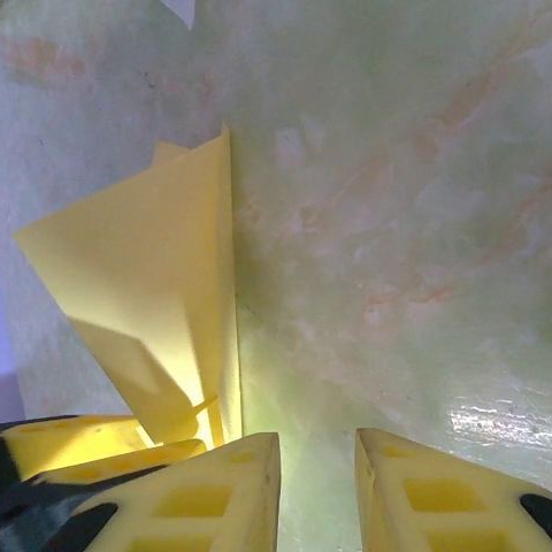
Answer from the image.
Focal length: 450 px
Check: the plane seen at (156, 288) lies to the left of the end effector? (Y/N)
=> Y
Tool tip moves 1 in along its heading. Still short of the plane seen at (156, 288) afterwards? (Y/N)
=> Y
